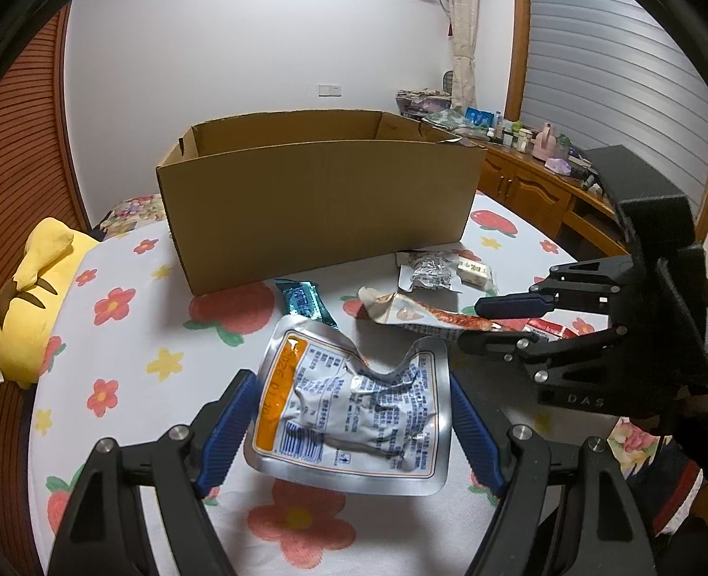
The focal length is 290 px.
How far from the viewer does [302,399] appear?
0.100 meters

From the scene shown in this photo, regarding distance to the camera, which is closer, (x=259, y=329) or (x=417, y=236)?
(x=259, y=329)

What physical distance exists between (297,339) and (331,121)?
0.397 meters

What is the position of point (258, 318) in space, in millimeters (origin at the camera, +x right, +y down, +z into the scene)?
(-76, 24, 220)

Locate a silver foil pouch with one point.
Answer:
(354,408)

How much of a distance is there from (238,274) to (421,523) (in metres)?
0.234

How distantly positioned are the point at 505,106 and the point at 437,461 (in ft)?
7.180

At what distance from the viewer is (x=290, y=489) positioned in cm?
12.5

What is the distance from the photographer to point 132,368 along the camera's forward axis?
166 mm

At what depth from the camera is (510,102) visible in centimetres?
144.1

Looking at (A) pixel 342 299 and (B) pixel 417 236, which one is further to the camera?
(B) pixel 417 236

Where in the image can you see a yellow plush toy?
[33, 296]

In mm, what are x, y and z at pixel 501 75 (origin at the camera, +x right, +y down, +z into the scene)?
(1036, -1508, 1395)

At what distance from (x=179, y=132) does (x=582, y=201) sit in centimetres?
237.5

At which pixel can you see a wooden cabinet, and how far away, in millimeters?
[531,184], 1173 millimeters

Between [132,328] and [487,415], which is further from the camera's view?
[132,328]

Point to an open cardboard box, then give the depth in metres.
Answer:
(317, 194), 0.219 metres

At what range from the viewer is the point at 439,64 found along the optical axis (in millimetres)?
1801

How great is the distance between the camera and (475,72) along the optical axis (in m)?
1.574

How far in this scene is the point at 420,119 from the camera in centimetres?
185.5

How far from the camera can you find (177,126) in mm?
1427

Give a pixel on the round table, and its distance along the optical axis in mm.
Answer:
[135, 343], 185 mm
